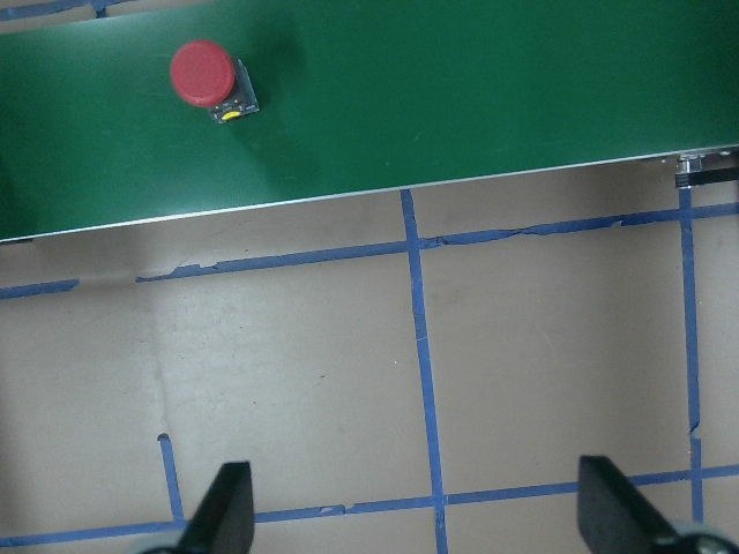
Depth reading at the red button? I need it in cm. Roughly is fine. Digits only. 33
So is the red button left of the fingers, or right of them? left
